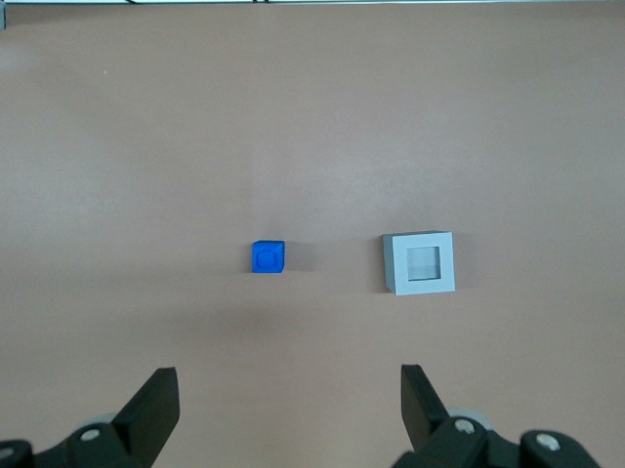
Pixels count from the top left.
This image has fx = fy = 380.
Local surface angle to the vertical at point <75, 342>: 90 deg
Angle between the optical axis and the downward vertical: 3 deg
